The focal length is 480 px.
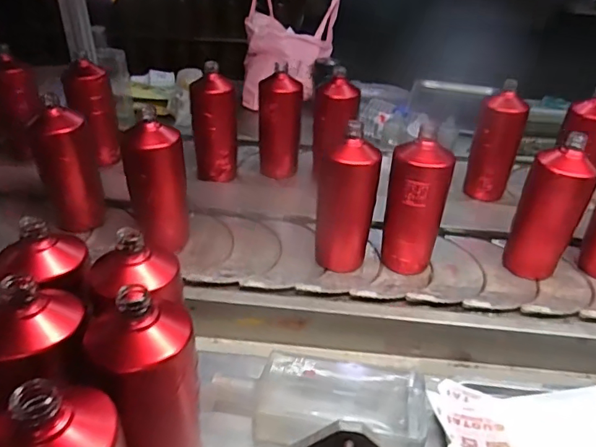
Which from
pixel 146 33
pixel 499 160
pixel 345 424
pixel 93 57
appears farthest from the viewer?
pixel 146 33

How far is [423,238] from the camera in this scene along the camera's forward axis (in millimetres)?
695

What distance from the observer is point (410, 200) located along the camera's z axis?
0.65 m

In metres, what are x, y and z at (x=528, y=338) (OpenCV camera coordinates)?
(0.298, 0.149, 0.621)

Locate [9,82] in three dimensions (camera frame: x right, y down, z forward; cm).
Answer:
(-58.9, -28.8, 99.9)

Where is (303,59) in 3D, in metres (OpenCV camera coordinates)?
(0.015, -0.437, 1.286)

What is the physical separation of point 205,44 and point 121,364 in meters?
2.12

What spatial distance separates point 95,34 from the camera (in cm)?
116.0

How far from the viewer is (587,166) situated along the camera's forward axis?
630mm

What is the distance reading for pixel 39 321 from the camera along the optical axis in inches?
15.11

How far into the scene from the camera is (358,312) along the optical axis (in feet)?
2.11

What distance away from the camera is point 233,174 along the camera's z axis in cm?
96.2

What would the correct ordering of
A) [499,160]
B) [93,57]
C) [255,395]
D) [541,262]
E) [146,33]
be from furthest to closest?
[146,33], [93,57], [499,160], [541,262], [255,395]

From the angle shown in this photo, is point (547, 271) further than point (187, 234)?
No

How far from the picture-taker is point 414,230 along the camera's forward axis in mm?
691

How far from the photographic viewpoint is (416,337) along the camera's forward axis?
0.64 m

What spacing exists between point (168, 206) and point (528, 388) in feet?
1.77

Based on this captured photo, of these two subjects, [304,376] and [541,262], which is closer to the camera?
[304,376]

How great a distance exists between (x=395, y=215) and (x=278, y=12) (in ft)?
5.81

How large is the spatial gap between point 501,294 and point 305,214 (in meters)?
0.35

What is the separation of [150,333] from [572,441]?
45.6 centimetres

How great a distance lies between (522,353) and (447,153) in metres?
0.28

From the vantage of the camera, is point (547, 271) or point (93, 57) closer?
point (547, 271)
